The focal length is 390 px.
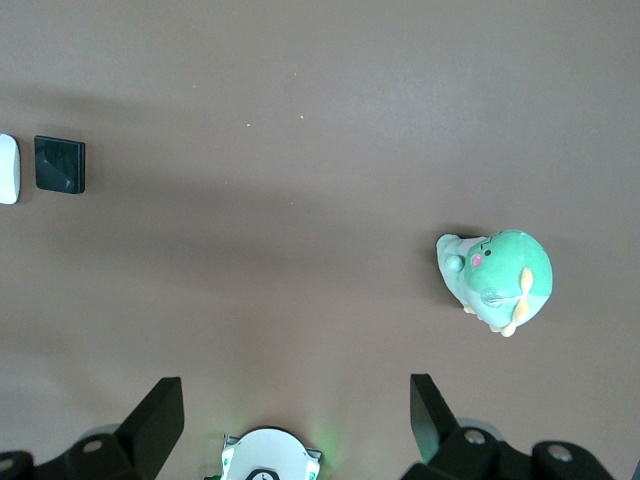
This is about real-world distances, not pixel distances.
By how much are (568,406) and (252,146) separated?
70.7 cm

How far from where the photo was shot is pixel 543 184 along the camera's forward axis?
23.23 inches

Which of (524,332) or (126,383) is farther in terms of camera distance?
(126,383)

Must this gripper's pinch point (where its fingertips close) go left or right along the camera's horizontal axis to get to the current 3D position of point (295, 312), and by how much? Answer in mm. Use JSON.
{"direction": "left", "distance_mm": 35}

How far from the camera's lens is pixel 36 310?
69.5cm

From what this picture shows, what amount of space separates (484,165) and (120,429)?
0.591 metres

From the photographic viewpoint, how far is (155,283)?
2.193 ft

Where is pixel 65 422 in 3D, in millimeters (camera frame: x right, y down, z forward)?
(-505, 356, 754)

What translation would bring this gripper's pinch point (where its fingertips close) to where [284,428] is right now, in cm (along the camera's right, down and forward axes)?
(-6.1, 29.4, 56.4)

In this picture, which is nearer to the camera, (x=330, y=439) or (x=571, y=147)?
(x=571, y=147)

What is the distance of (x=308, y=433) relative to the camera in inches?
28.66

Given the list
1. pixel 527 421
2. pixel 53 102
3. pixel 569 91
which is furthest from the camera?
pixel 527 421

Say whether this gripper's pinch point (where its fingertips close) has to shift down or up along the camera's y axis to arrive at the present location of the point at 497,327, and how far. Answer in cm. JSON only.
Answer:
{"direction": "down", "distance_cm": 5.0}

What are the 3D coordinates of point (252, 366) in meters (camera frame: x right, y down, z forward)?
(-0.126, 0.226, 0.698)

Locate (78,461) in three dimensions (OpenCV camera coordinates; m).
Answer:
(-0.062, 0.056, 0.097)

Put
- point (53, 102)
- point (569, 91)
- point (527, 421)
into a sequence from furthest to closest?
point (527, 421), point (53, 102), point (569, 91)

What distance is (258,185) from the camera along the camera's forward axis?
2.020 ft

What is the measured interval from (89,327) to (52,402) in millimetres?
192

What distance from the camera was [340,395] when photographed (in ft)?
2.305

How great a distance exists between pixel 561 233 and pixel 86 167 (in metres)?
0.769

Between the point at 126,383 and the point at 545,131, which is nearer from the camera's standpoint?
the point at 545,131

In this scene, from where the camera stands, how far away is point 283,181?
24.09 inches

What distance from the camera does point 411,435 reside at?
716 millimetres

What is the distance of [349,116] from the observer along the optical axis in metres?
0.582

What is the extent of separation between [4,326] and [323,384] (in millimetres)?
597

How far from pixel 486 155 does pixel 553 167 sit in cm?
10.4

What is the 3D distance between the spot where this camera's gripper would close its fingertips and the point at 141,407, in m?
0.062
